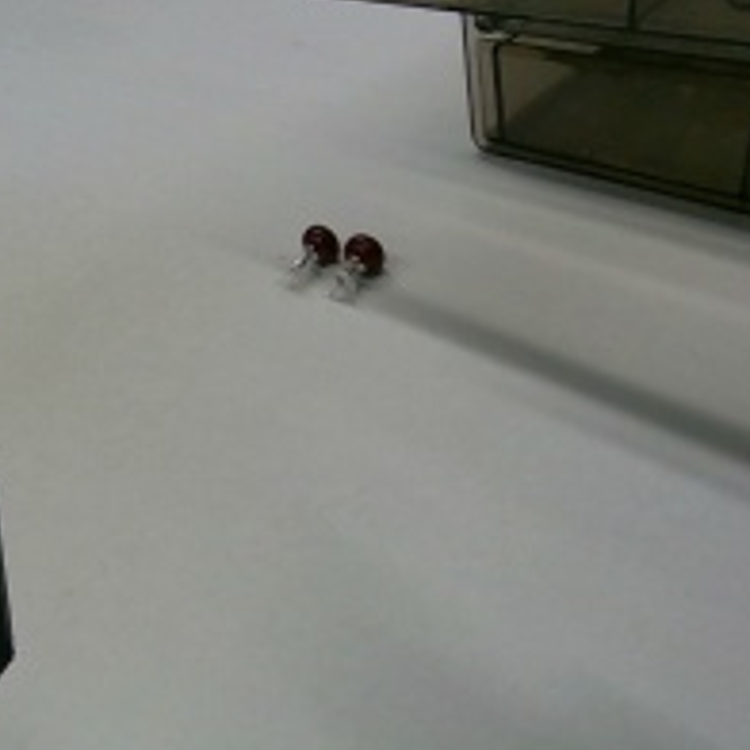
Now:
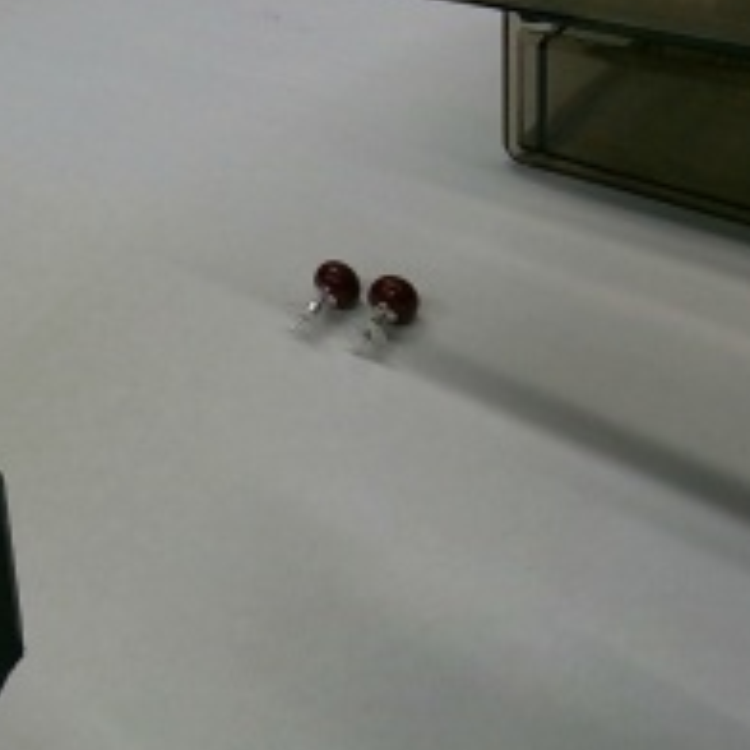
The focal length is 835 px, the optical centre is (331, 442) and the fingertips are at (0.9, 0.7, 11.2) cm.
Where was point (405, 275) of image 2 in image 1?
[372, 233]
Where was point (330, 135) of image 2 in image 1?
[330, 134]
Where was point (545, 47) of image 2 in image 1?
[497, 52]
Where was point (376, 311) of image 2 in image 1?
[349, 264]
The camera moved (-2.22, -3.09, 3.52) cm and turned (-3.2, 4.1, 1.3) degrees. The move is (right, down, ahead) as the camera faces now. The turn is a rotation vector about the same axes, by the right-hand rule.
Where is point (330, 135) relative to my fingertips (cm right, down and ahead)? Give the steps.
In image 1: (330, 134)
Lens distortion: small
Without the rotation = (330, 134) rotated by (3.2, -4.1, -1.3) degrees = (262, 80)
Parallax in x = 262 − 330 = -68 px
Pixels from centre = 262 − 331 = -69 px
Depth = (focal length × move right − pixels from centre × move ahead) ÷ parallax = (835 × (-2.22) − (-69) × 3.52) ÷ (-68) = (-1853.7 − (-242.88)) ÷ (-68) = -1610.82 ÷ (-68) = 23.7 cm
Right of the camera = (x − centre x) × depth ÷ focal length = (330 − 331) × 23.7 ÷ 835 = 0.0 cm
Down from the camera = (y − centre y) × depth ÷ focal length = (135 − 442) × 23.7 ÷ 835 = -8.7 cm
Offset = (right, down, depth) − fingertips = (0.0, -8.7, 23.7) − (0.9, 0.7, 11.2) = (-0.9, -9.4, 12.5) cm
Between the fingers? no
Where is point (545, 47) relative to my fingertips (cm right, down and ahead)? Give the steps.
In image 1: (497, 52)
Lens distortion: small
Without the rotation = (497, 52) rotated by (3.2, -4.1, -1.3) degrees = (430, -5)
Parallax in x = 430 − 545 = -115 px
Pixels from centre = 430 − 331 = 99 px
Depth = (focal length × move right − pixels from centre × move ahead) ÷ parallax = (835 × (-2.22) − 99 × 3.52) ÷ (-115) = (-1853.7 − 348.48) ÷ (-115) = -2202.18 ÷ (-115) = 19.1 cm
Right of the camera = (x − centre x) × depth ÷ focal length = (545 − 331) × 19.1 ÷ 835 = 4.9 cm
Down from the camera = (y − centre y) × depth ÷ focal length = (47 − 442) × 19.1 ÷ 835 = -9.0 cm
Offset = (right, down, depth) − fingertips = (4.9, -9.0, 19.1) − (0.9, 0.7, 11.2) = (4.0, -9.7, 7.9) cm
Between the fingers? no
